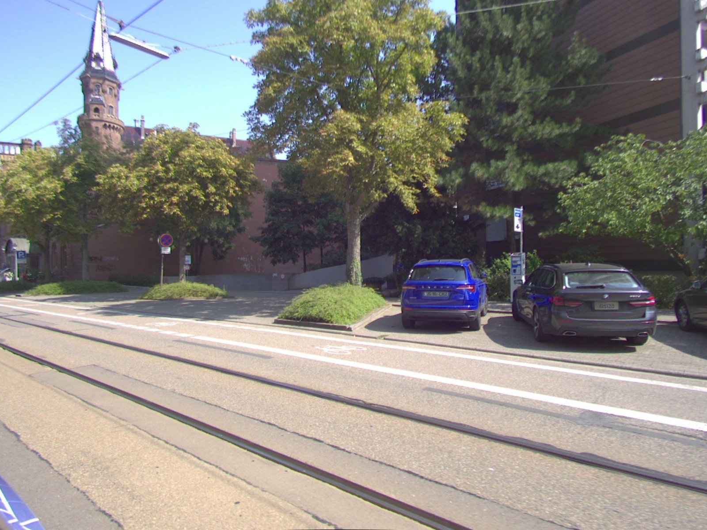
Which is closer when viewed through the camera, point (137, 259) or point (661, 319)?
point (661, 319)

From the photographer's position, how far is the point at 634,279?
25.0 feet

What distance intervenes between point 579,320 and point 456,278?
8.75 ft

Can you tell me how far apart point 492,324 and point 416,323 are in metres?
1.83

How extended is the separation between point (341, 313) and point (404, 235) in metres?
7.12

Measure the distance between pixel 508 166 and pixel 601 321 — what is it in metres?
9.09

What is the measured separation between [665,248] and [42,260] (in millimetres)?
48956

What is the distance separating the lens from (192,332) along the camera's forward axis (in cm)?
1030

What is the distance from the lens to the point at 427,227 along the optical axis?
18.1 meters

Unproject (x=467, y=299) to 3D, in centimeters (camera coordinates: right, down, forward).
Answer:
(243, 71, 950)

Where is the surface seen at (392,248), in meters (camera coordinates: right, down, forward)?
(1.57, -0.64, 18.05)

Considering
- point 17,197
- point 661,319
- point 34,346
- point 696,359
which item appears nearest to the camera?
point 696,359

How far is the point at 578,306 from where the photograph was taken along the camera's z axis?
24.8 feet

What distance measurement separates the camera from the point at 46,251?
114ft

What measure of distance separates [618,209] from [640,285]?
7.91 m

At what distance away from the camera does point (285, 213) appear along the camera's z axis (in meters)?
34.5

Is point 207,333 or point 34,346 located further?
point 207,333

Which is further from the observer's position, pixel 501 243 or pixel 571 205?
pixel 501 243

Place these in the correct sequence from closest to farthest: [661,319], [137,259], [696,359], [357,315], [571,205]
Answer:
[696,359]
[661,319]
[357,315]
[571,205]
[137,259]

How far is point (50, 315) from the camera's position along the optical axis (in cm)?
1528

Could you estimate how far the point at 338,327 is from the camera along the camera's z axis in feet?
34.0

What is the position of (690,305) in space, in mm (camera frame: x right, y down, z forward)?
(6895, 807, 9179)

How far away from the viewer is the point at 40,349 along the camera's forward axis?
27.1ft
